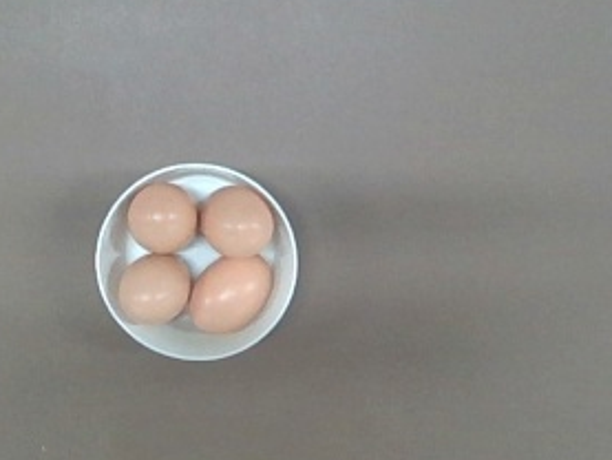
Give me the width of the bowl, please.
119 millimeters
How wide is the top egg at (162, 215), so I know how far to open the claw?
41 millimeters
